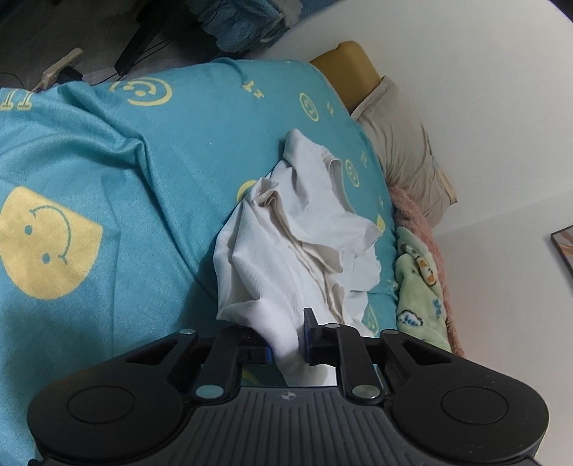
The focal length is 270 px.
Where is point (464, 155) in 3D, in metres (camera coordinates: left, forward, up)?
(-0.837, 1.017, 0.453)

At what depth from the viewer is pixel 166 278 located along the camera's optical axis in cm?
17.1

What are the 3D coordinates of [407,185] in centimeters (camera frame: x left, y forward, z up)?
(-48.1, 99.3, 26.4)

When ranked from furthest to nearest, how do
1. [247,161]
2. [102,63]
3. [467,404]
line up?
[102,63] → [247,161] → [467,404]

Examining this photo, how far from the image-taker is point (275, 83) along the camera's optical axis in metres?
0.446

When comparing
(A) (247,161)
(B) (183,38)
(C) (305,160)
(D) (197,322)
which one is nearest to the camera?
(D) (197,322)

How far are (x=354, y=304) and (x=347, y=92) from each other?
0.851 m

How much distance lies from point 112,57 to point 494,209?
1.803 m

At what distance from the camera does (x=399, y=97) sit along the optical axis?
33.33 inches

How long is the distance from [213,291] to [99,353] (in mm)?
102

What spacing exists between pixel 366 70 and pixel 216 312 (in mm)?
1063

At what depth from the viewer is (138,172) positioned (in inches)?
6.83

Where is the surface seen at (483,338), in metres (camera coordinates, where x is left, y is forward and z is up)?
(-0.733, 0.771, -0.332)

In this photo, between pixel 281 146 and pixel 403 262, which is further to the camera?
pixel 403 262

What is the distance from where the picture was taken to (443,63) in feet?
2.596

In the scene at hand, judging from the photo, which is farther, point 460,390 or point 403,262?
point 403,262

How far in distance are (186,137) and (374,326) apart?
0.513 metres

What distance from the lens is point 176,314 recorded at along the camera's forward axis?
170mm

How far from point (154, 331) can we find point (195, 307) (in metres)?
0.039

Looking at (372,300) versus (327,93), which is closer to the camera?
(372,300)

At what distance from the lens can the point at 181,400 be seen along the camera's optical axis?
0.177 ft

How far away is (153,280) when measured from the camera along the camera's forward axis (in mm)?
162

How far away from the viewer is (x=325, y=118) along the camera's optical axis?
613 mm
